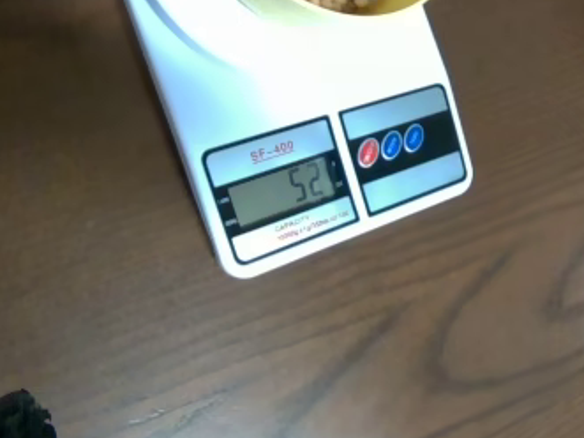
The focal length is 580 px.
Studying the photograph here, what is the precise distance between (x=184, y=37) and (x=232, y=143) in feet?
0.17

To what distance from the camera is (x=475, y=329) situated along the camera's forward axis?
324 mm

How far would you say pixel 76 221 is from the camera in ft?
0.86

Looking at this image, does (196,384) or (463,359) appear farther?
(463,359)

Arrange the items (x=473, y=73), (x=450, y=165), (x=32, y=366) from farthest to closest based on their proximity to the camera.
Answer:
(x=473, y=73), (x=450, y=165), (x=32, y=366)

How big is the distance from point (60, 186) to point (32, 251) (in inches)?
1.23

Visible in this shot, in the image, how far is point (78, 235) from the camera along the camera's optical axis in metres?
0.26

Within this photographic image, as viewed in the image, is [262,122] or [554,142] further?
[554,142]

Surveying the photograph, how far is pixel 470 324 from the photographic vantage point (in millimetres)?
324

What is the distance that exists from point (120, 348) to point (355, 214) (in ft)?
0.42

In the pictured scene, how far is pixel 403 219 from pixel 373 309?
0.05 m

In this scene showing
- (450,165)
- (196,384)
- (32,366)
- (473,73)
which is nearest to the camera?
(32,366)

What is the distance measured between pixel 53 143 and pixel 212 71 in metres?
0.08

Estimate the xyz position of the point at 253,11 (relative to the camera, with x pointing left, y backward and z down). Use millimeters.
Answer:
(16, -247, -88)

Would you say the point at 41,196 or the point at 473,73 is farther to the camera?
the point at 473,73

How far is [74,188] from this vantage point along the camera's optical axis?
0.26 meters

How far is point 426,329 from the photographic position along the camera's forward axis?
12.36 inches

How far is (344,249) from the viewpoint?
304 mm

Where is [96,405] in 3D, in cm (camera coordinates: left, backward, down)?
(8.6, -25.5, 8.2)

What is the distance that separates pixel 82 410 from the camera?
253 mm

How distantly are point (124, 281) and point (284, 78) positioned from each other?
0.399 ft

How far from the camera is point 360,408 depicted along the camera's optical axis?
0.29 meters

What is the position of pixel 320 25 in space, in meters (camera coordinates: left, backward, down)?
(-0.012, -0.235, -0.079)
